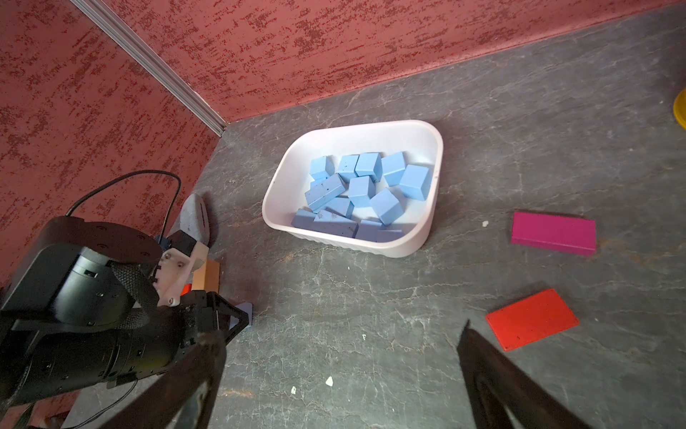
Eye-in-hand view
Q1. depth of the white plastic tub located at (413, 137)
Options: 514mm | 318mm
A1. 318mm

Q2. Determine if the end effector, advanced 170mm along its pointing direction, would still be short of the blue block located at (415, 182).
Options: No | Yes
A2. Yes

Q3. How far is the magenta brick from where the fingertips are?
Options: 243mm | 787mm | 1416mm | 438mm
A3. 243mm

Q4. With respect to the gripper, is the blue block located at (415, 182) located on the left or on the right?
Options: right | left
A4. right

